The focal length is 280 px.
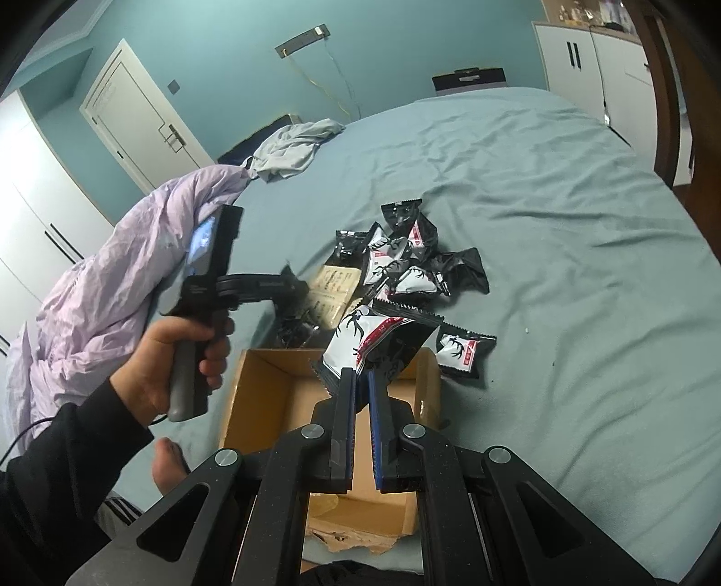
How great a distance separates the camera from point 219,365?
0.814 feet

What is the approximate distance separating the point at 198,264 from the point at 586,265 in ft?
1.314

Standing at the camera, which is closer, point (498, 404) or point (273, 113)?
point (498, 404)

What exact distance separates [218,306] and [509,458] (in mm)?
251

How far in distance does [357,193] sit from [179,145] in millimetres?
2138

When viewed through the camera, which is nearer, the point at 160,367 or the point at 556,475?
the point at 556,475

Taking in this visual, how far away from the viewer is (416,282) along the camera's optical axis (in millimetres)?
282

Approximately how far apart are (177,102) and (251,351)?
226.6 centimetres

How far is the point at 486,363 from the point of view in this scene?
0.762 feet

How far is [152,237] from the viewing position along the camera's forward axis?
0.590 meters

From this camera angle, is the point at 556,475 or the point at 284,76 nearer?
the point at 556,475

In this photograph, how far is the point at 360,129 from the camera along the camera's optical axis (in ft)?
2.449

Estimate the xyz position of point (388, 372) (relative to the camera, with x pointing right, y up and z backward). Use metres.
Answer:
(0.014, -0.041, -0.140)

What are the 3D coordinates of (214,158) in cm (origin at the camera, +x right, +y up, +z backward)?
(-114.1, 107.3, -181.0)

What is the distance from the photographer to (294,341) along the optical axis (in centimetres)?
31.1

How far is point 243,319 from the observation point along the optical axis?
407 millimetres

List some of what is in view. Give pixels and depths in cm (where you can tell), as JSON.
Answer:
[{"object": "open cardboard box", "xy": [270, 393], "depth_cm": 27.0}, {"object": "purple duvet", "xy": [111, 278]}]

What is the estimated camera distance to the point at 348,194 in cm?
50.4
